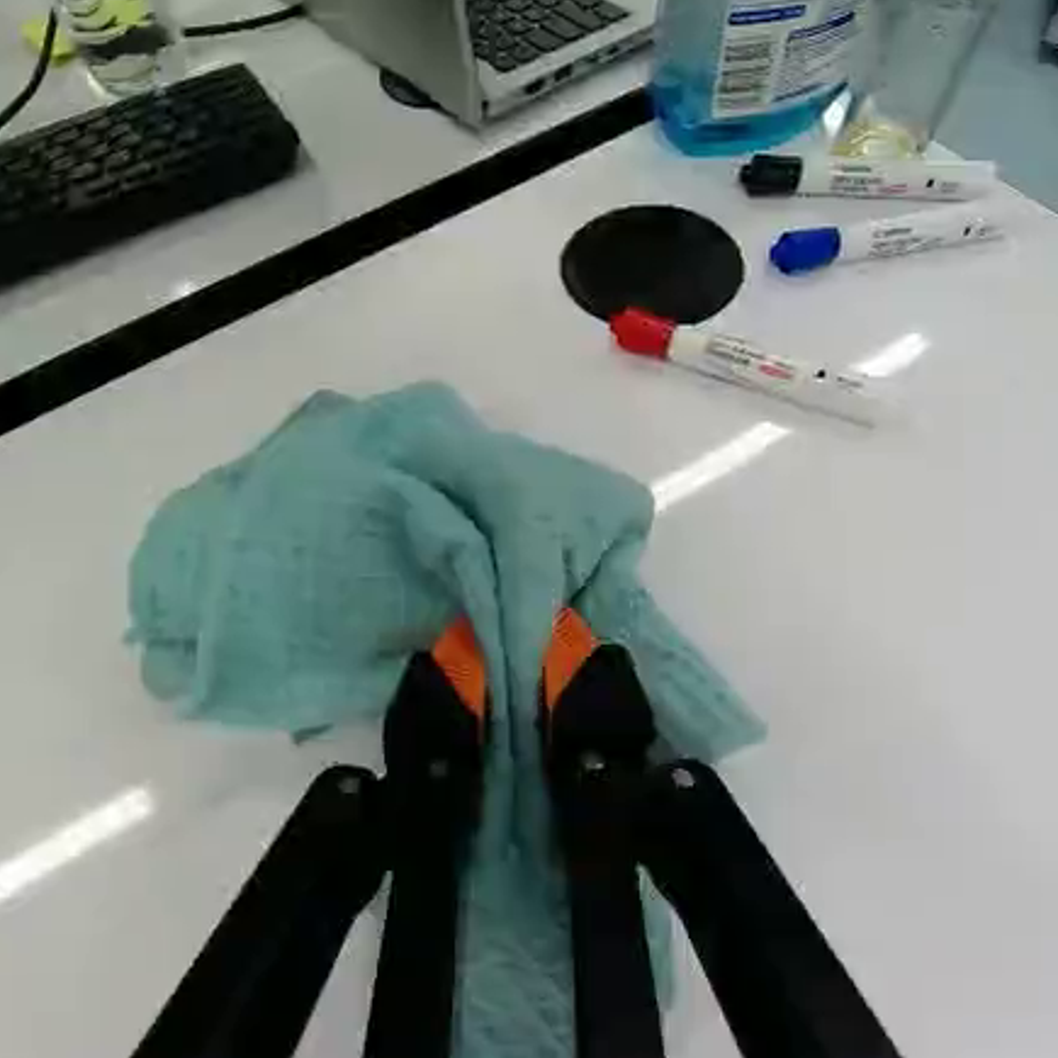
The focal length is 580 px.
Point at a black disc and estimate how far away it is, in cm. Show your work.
Position in the image: (665, 261)
Edges: (562, 260), (742, 266)
Size in pixels = √((742 - 562)² + (266 - 260)²) = 180 px
Physical size ≈ 8.9 cm
Distance from the camera = focal length × physical size / size in pixels = 580 × 8.9 / 180 = 28.7 cm
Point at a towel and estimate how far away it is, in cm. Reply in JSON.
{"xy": [392, 541], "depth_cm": 18.1}
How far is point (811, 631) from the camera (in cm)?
20.6
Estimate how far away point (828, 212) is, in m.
0.300
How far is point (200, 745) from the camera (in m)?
0.204
